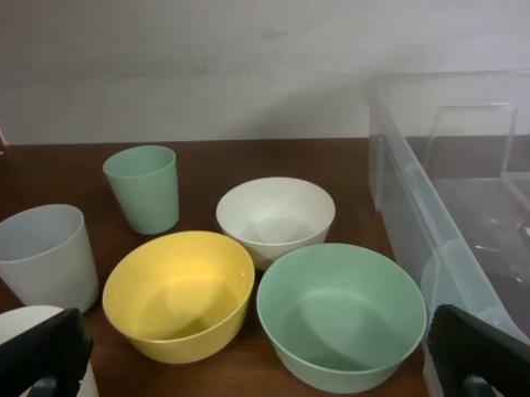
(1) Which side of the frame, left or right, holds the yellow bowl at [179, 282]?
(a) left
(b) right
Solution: (a) left
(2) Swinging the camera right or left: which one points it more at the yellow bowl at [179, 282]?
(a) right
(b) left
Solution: (b) left
